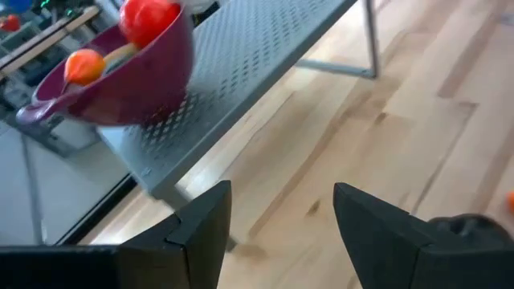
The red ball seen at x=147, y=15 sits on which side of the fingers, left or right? Confirmed: left.
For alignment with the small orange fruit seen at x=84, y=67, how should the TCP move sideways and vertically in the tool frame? It needs 0.160 m to the left and 0.044 m up.
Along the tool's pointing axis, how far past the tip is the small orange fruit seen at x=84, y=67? Roughly 0.133 m.
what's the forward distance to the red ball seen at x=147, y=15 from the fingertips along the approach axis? 0.154 m ahead.
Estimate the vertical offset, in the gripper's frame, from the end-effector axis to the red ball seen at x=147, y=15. Go 0.086 m up.
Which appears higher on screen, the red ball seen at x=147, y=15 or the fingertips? The red ball seen at x=147, y=15 is higher in the picture.
